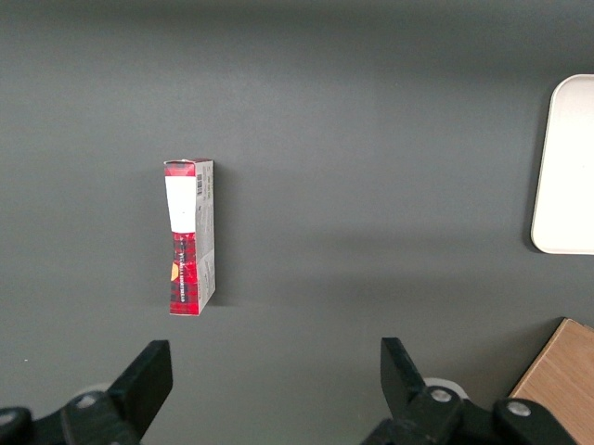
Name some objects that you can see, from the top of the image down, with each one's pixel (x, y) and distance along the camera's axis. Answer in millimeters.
1. red and white box: [189, 183]; 432 mm
2. white tray: [563, 217]; 543 mm
3. brown wooden block: [561, 379]; 538 mm

